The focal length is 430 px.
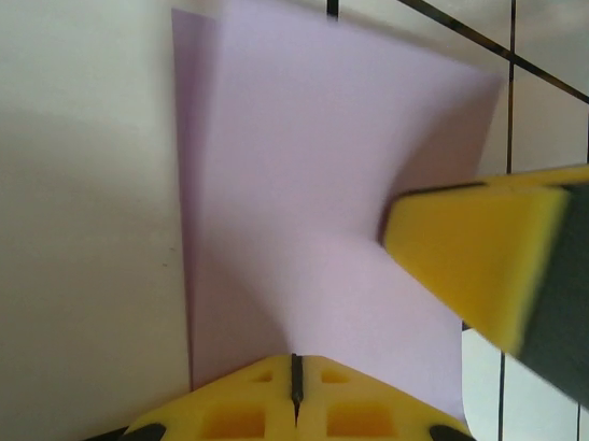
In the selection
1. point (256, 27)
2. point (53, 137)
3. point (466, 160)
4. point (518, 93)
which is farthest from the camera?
point (518, 93)

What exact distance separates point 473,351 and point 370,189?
0.07 meters

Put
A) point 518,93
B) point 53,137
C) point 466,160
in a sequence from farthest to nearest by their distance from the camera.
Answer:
1. point 518,93
2. point 466,160
3. point 53,137

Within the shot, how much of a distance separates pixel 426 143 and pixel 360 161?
0.03m

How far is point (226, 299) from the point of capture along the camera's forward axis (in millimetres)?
78

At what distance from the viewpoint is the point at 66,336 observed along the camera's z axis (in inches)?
2.37

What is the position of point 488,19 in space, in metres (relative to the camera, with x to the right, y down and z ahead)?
(0.062, -0.064, 0.135)

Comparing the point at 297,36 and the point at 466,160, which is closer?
the point at 297,36

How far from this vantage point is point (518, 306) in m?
0.08

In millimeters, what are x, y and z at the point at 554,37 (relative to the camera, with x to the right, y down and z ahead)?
(104, -74, 170)

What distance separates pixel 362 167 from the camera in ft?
0.33

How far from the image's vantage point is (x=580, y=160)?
199 mm

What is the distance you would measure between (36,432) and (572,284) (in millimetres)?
91

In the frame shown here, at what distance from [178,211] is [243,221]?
1.3 centimetres

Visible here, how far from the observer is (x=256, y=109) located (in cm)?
8.0

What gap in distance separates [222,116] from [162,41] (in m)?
0.01

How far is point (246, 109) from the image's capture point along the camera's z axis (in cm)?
7.8

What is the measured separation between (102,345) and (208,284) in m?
0.02

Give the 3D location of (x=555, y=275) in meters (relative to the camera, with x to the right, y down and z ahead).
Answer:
(0.048, 0.010, 0.079)

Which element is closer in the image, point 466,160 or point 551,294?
point 551,294

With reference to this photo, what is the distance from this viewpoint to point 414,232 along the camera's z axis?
0.329ft

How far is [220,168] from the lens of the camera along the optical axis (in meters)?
0.07
